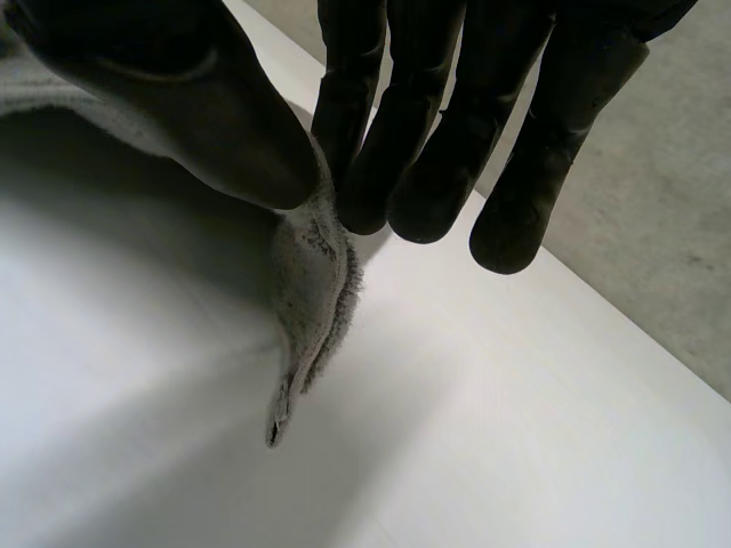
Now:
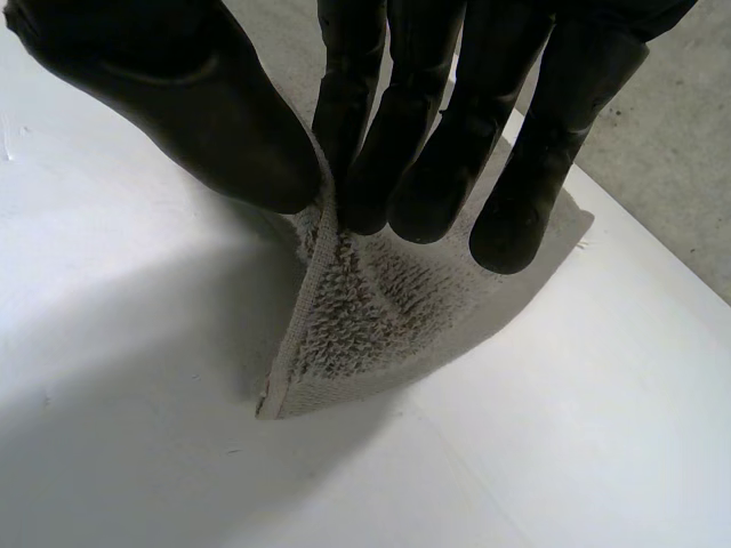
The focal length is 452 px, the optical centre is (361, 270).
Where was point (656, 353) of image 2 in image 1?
[587, 406]
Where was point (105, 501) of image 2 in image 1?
out of view
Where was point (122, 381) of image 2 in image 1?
[56, 478]
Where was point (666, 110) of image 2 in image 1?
[590, 176]
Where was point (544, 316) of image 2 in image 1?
[473, 381]
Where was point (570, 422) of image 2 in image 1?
[494, 483]
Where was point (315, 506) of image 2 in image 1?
out of view
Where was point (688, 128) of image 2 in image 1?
[610, 192]
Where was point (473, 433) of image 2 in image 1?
[395, 500]
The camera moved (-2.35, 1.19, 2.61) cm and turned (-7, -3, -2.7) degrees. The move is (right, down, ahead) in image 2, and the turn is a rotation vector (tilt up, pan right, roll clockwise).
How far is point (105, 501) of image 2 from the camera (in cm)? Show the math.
Same point in image 1: out of view, so can't triangulate
Depth by eye ≈ 10.4 cm
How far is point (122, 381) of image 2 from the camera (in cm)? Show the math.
Same point in image 1: (56, 478)
Lens distortion: small
Without the rotation = (56, 478) rotated by (7, 3, 2.7) degrees = (94, 396)
Disparity in x = 94 − 122 = -28 px
Pixels from centre = 94 − 361 = -267 px
Depth = (focal length × move right − pixels from centre × move ahead) ÷ disparity = (452 × (-2.35) − (-267) × 2.61) ÷ (-28) = (-1062.2 − (-696.87)) ÷ (-28) = -365.33 ÷ (-28) = 13.0 cm
